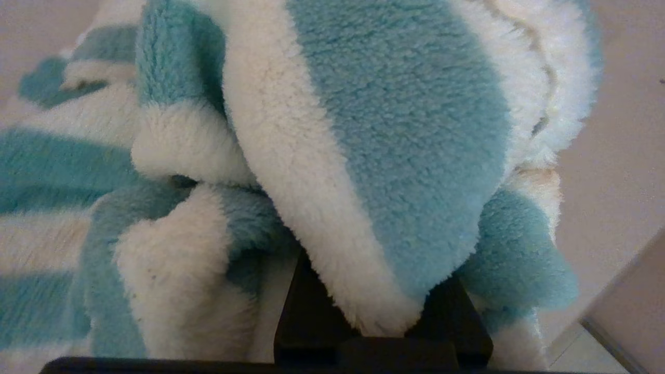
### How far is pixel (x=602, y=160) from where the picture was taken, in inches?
6.0

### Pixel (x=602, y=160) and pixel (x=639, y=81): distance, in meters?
0.050

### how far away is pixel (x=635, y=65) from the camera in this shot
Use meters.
0.169

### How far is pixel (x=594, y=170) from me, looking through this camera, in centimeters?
15.2

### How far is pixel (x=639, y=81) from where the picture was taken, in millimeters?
165

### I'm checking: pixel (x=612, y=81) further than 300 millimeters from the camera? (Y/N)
N

